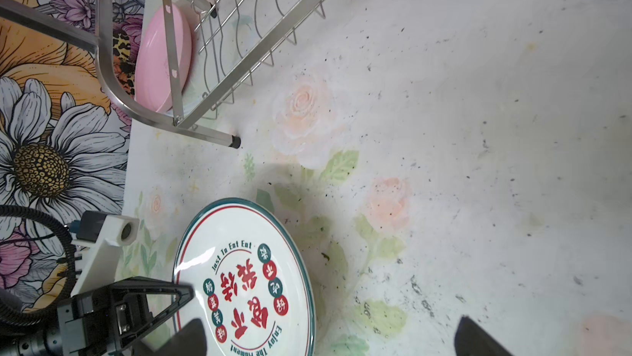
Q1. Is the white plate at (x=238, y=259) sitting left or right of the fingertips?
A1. left

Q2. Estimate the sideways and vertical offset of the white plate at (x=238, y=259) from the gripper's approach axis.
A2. 9.5 cm to the left / 10.2 cm down

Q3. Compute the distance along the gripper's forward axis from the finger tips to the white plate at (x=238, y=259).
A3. around 15.2 cm

